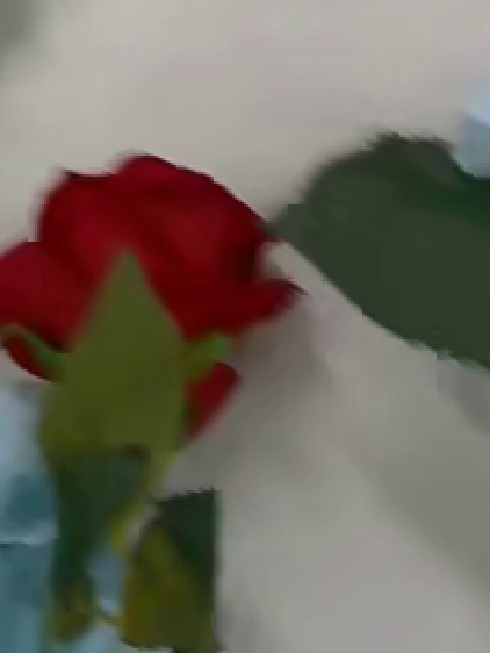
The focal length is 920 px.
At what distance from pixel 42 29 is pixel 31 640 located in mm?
233

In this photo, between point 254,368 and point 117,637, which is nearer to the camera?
point 117,637

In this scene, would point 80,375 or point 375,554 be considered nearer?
point 80,375

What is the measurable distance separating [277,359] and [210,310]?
0.061 metres

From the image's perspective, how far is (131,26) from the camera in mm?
347

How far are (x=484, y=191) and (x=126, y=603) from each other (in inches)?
5.52

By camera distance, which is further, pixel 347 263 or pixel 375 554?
pixel 375 554

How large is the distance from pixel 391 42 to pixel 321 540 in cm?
17.0

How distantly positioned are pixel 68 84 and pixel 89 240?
0.397 feet

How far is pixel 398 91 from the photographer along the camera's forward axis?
31.6 cm

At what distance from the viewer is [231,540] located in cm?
30.0

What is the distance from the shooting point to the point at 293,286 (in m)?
0.276

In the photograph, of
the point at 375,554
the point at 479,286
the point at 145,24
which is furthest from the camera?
the point at 145,24

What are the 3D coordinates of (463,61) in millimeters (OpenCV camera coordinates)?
(75, -92, 313)

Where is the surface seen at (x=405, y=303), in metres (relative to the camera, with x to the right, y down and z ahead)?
(0.037, -0.006, 0.220)

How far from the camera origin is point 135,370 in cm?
23.9

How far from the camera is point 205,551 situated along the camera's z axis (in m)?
0.242

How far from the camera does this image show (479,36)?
31.3cm

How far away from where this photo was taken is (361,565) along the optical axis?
0.289 m

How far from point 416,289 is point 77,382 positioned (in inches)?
3.36

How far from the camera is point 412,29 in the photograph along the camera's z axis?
32.0cm

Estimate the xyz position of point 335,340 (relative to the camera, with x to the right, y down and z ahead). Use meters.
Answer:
(0.029, 0.004, 0.304)

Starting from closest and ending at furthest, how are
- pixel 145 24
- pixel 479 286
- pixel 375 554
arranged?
pixel 479 286, pixel 375 554, pixel 145 24
